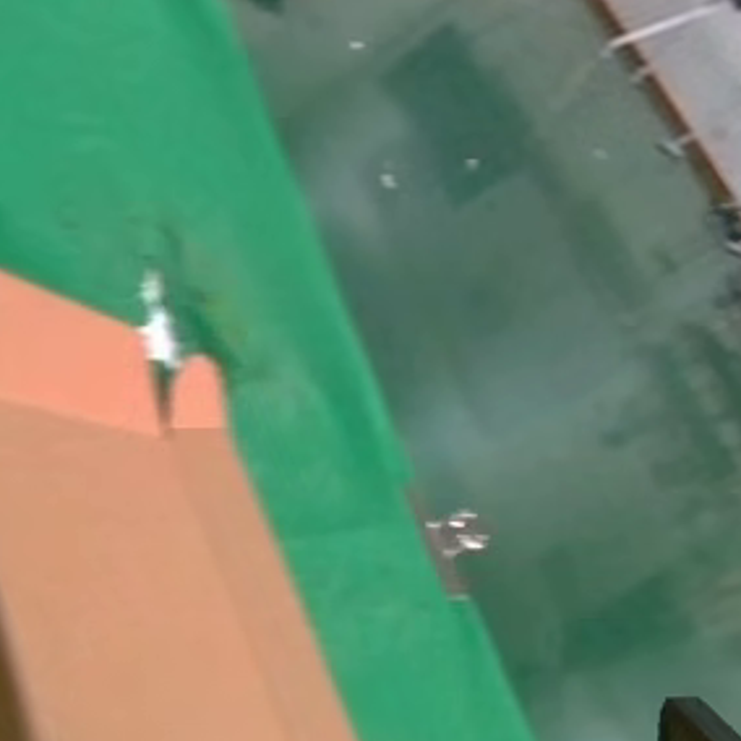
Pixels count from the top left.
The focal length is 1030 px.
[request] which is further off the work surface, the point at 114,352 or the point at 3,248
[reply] The point at 114,352.
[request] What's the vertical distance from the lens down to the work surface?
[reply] Approximately 0.304 meters.
